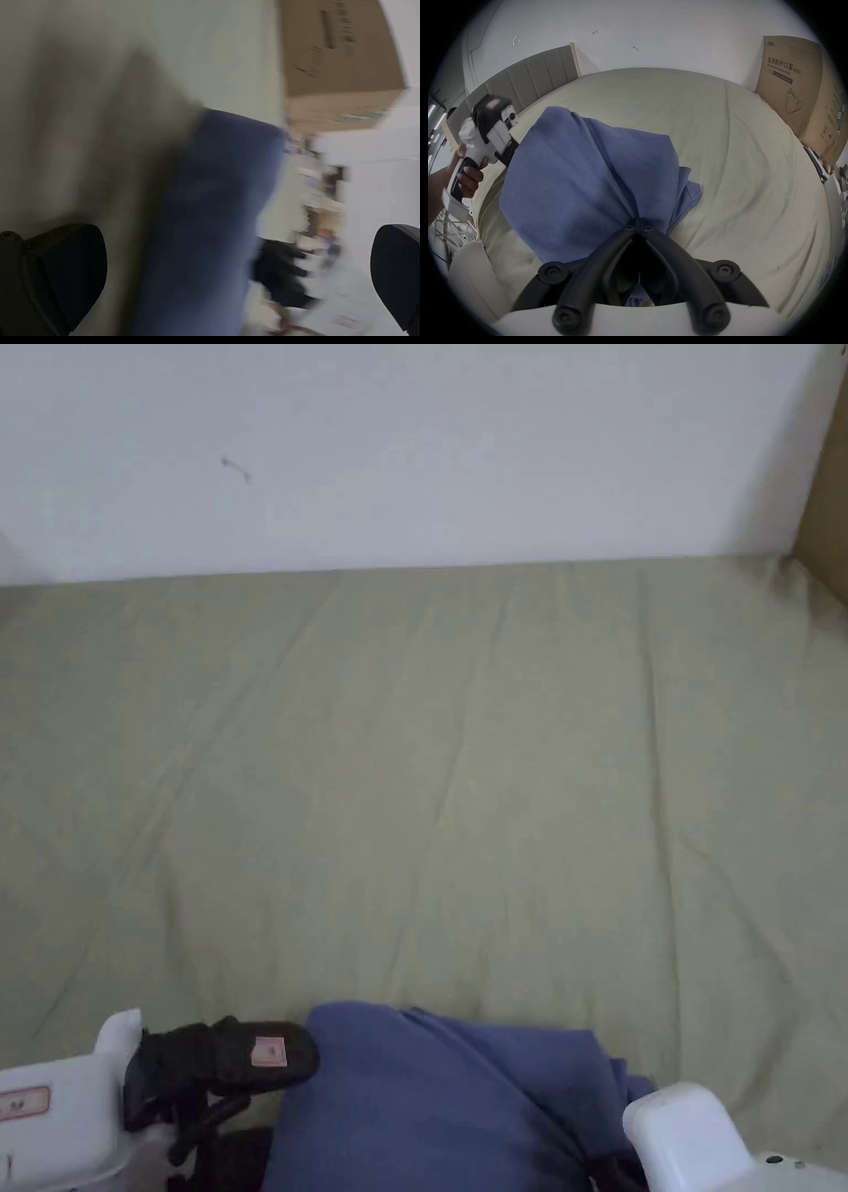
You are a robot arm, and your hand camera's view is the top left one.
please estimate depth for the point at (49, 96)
6.6cm.
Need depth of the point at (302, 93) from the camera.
78.0cm.
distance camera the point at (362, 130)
113.5cm.
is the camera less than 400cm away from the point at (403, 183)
Yes.
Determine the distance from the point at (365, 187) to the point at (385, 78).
240.8cm.
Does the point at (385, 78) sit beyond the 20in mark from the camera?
Yes.
